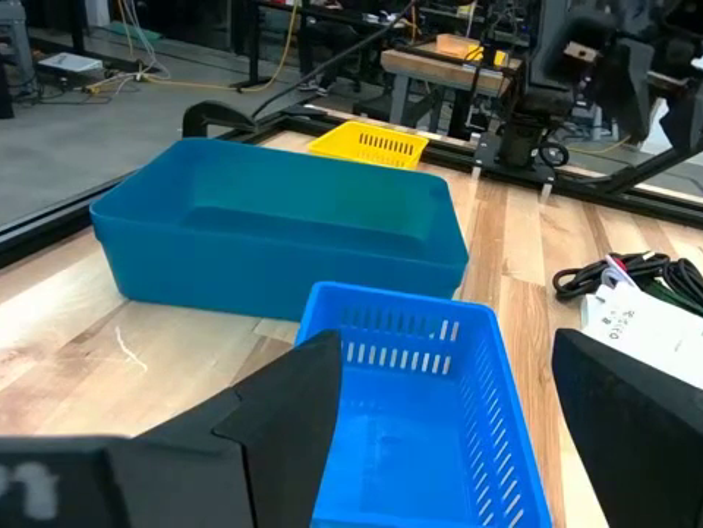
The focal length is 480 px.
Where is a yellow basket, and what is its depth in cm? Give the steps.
Location: (358, 141)
Edge pixels: (324, 136), (421, 152)
Apparent size = √((421 - 324)² + (152 - 136)²) = 98 px
Physical size ≈ 12.8 cm
Depth = focal length · physical size / apparent size = 480 · 12.8 / 98 = 62.7 cm
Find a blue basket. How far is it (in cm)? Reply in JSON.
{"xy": [237, 222], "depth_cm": 46.0}
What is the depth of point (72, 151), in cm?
270.8
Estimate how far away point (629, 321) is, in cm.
36.9
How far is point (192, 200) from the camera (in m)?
0.461
